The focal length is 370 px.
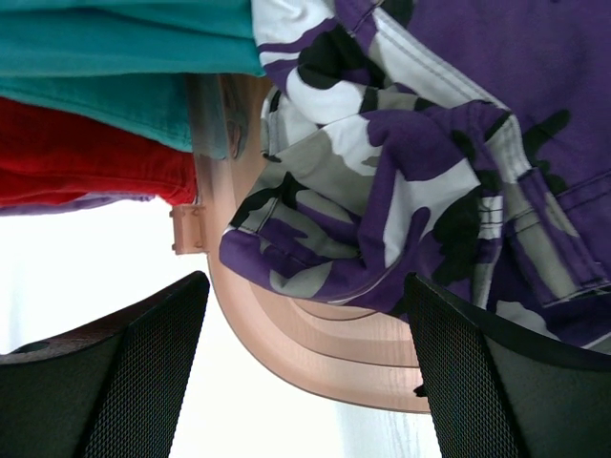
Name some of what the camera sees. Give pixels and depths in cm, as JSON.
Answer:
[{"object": "patterned trousers", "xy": [430, 143], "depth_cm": 18.3}]

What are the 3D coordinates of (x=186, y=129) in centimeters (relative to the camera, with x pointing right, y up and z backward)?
(-9.2, 7.6, -27.8)

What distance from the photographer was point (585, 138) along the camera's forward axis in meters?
0.15

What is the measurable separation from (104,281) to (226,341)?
20.1 centimetres

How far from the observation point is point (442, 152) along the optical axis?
0.605 feet

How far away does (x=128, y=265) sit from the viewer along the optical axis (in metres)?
0.46

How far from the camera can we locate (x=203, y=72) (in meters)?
0.22

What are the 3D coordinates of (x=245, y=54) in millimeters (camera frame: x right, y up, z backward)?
(-42, 116, -244)

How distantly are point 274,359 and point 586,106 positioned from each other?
0.717ft

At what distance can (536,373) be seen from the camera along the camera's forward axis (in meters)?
0.06

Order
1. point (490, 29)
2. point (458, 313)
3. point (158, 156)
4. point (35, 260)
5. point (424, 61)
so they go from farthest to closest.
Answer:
point (35, 260) → point (158, 156) → point (424, 61) → point (490, 29) → point (458, 313)

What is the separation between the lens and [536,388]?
63mm

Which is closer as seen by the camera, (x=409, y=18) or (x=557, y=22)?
(x=557, y=22)

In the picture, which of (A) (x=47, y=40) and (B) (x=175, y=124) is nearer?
(A) (x=47, y=40)

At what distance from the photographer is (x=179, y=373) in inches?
4.64

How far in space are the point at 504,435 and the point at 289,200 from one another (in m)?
0.22

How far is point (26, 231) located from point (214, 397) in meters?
0.39

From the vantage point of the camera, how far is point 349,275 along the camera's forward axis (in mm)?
218
